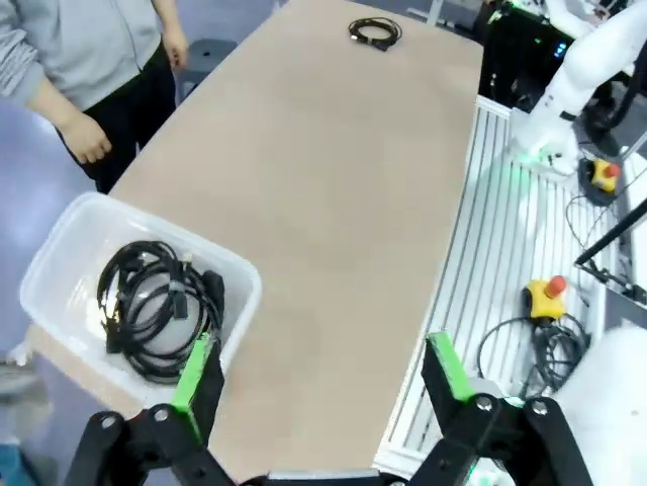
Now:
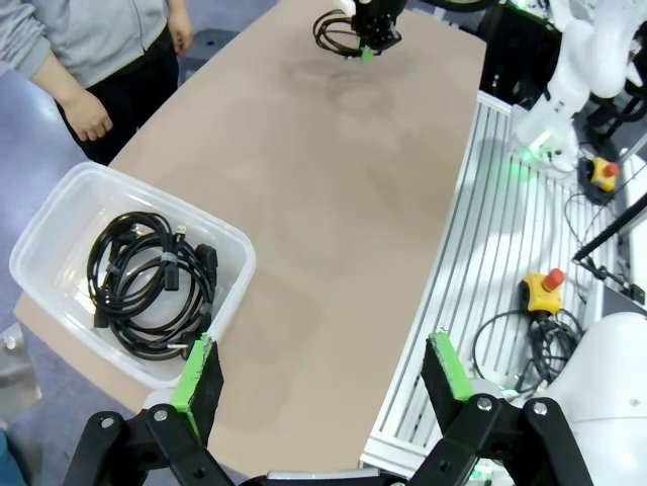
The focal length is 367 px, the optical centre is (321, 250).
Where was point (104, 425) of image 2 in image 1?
on the gripper
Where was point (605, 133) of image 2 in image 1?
[604, 126]
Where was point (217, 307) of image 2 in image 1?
[227, 331]
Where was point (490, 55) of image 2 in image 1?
[487, 57]
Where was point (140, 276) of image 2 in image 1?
[149, 304]
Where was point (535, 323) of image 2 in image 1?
[538, 329]
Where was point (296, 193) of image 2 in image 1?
[299, 213]
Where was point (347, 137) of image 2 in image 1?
[347, 153]
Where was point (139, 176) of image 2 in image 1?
[142, 201]
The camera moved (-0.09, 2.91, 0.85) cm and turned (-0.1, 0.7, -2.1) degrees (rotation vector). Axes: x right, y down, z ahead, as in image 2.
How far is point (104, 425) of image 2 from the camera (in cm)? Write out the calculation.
In image 1: it moves with the camera, so can't triangulate
Estimated depth ~ 8.5 cm
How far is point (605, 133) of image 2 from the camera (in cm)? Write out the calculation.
In image 1: (604, 126)
Lens distortion: too large to triangulate
Estimated depth ~ 200.9 cm
